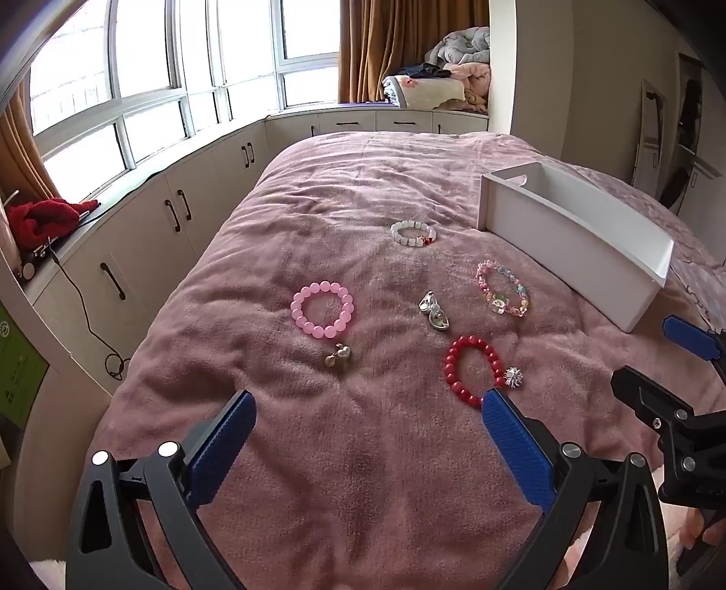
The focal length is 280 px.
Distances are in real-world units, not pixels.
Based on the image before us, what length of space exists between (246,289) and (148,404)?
6.87 inches

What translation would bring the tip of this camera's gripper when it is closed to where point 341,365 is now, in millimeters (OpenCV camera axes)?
(-22, 14, 124)

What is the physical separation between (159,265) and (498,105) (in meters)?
1.86

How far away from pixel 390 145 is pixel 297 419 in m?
0.73

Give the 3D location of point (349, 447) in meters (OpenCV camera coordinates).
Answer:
(-0.012, 0.102, 0.195)

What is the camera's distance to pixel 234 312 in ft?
0.93

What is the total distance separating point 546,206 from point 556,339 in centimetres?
16.3

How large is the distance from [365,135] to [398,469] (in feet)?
2.85

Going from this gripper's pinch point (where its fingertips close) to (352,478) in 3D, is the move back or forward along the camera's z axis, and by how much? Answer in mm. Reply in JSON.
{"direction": "forward", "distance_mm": 49}

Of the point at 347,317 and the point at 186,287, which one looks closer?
the point at 347,317

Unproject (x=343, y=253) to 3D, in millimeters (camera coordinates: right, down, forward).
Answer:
(-29, -77, 352)

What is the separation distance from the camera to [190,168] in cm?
81.0

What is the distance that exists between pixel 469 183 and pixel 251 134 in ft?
4.53

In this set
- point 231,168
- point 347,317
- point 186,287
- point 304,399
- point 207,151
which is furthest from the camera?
point 231,168

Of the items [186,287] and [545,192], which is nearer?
[186,287]

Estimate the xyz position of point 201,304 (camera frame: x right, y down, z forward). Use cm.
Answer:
(-19.9, -1.0, 29.5)

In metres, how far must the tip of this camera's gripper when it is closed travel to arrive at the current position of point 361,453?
0.10

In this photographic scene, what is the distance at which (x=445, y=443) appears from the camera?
0.20m

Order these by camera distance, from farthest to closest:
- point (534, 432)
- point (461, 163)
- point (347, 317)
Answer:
point (461, 163) → point (347, 317) → point (534, 432)

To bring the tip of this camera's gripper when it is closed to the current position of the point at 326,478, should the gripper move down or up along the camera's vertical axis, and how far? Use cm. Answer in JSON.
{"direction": "down", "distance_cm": 8.5}

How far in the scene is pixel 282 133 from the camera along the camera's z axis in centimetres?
146.8

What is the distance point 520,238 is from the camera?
0.35 metres

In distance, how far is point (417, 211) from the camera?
0.42m

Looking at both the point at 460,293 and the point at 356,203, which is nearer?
the point at 460,293

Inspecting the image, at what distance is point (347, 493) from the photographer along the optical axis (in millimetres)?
169

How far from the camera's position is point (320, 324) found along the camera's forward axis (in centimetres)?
28.3

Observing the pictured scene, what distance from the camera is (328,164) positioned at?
1.906 ft
